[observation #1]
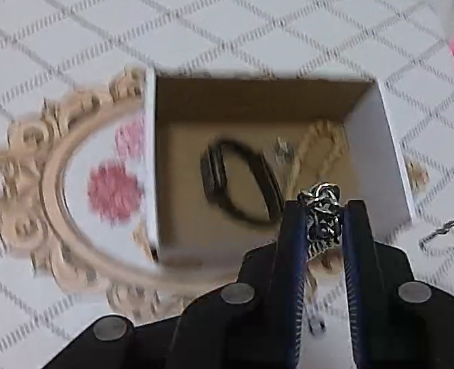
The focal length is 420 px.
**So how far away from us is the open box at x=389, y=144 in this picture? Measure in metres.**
Somewhere near 0.295 metres.

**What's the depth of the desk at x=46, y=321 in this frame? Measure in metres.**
Looks like 0.279 metres.

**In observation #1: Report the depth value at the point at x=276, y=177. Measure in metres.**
It's 0.338 metres away.

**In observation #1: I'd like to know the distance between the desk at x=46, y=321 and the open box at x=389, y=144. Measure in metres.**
Approximately 0.292 metres.

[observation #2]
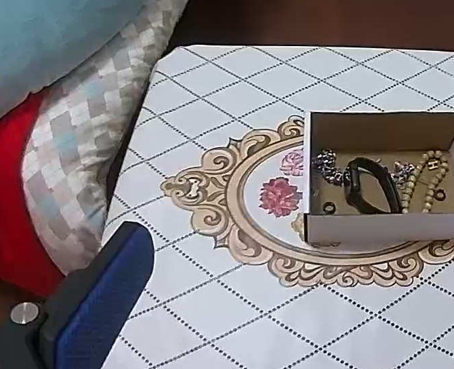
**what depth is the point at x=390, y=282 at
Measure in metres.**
I'd say 0.391 metres.

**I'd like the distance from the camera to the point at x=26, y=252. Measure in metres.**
Its depth is about 0.541 metres.

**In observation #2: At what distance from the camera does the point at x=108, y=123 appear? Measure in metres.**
About 0.564 metres from the camera.

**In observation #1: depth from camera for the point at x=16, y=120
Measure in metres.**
I'd estimate 0.321 metres.

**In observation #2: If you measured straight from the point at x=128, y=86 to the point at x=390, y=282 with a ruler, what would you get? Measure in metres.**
They're about 0.442 metres apart.

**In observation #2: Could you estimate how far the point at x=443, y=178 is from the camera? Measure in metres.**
Maybe 0.429 metres.

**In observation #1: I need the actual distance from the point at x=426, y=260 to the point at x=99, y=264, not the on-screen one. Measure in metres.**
They're about 0.273 metres apart.

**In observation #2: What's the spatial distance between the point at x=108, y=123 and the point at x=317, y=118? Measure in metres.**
About 0.296 metres.

